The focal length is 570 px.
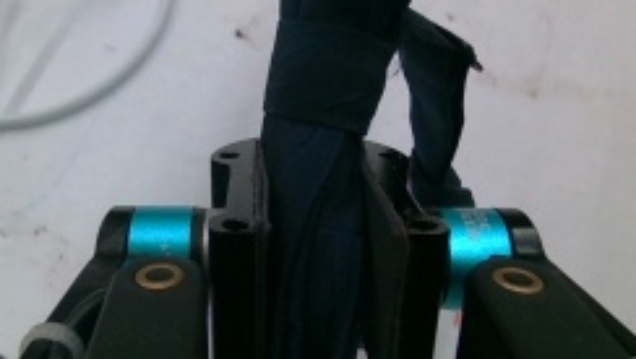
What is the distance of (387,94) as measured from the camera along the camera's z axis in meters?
0.229

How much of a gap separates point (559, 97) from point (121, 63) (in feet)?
0.580

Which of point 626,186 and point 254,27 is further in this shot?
point 254,27

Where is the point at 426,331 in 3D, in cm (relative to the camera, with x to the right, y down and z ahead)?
(1.5, 2.1, 8.2)

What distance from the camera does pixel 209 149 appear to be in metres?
0.219

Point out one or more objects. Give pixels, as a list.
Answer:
- dark bow tie [342,84]

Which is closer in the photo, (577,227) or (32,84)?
(577,227)

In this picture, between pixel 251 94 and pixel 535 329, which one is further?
pixel 251 94

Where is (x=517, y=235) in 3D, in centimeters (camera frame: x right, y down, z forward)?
(2.9, 0.8, 8.7)

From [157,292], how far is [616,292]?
0.179 metres

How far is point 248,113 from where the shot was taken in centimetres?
22.5

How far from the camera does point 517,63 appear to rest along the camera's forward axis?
0.771ft

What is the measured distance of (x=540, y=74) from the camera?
0.233m

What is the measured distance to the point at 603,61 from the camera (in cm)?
23.6

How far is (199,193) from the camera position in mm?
212

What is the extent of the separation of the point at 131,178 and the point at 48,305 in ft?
0.183

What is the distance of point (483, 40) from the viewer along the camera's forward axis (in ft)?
0.784

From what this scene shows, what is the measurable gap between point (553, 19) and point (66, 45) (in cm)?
20.8
